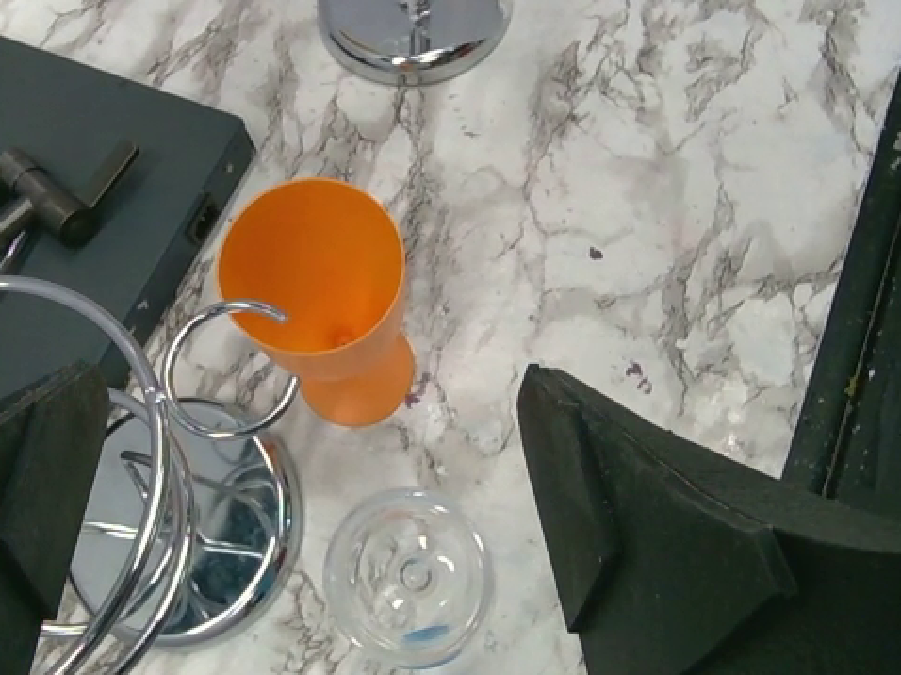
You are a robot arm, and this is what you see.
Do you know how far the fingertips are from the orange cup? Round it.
roughly 0.23 meters
